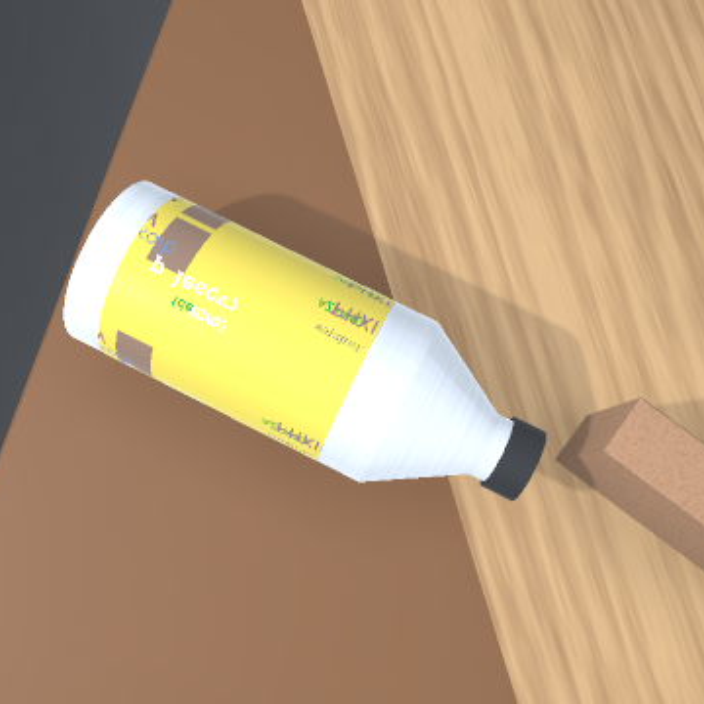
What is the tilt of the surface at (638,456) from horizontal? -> 1 degree
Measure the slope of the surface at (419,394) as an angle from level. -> 31 degrees
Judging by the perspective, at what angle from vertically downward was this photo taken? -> 11 degrees
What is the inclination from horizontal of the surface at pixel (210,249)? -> 26 degrees
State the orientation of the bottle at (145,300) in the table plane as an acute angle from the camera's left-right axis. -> 26 degrees
